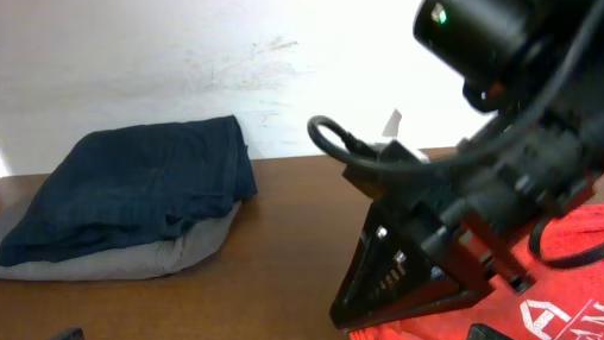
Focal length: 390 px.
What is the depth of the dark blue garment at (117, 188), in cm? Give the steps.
Physical size ~ 27.1 cm
Opposite edges: (30, 206), (248, 162)
Apparent size = sqrt((248 - 30)**2 + (206 - 162)**2) = 222 px
Distance = focal length * physical size / apparent size = 390 * 27.1 / 222 = 47.6 cm
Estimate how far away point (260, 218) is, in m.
0.47
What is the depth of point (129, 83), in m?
0.59
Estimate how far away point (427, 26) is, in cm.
21.8
